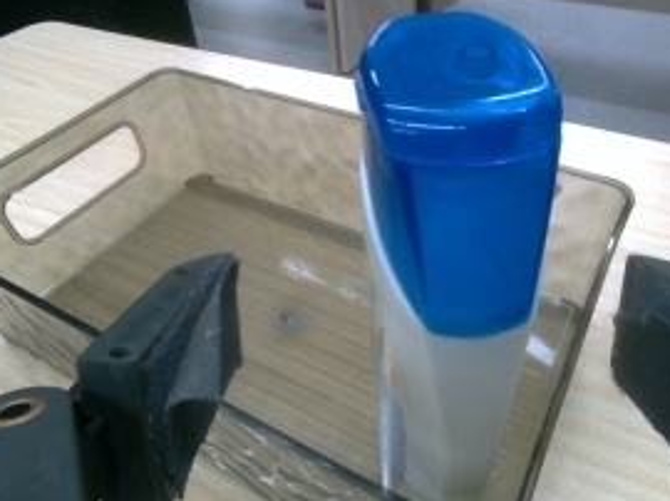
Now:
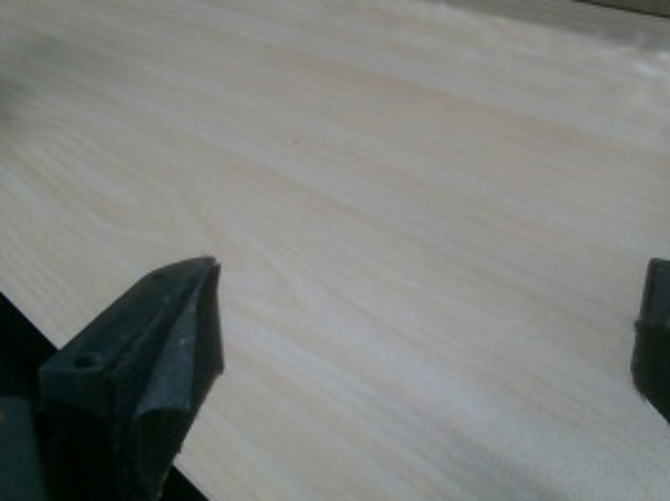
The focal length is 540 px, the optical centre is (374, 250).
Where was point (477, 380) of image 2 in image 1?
out of view
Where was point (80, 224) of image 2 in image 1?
out of view
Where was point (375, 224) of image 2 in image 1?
out of view
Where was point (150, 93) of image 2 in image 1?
out of view
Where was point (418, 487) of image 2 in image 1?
out of view
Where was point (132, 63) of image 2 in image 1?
out of view
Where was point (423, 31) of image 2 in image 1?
out of view
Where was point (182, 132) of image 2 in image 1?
out of view
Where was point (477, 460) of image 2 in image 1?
out of view
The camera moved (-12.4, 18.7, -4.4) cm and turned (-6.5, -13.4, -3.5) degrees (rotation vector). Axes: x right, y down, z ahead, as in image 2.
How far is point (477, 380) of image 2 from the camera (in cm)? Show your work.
In image 1: out of view, so can't triangulate
Depth by eye ≈ 16.0 cm
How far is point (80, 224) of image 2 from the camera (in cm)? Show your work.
In image 1: out of view, so can't triangulate
Depth by eye ≈ 24.0 cm
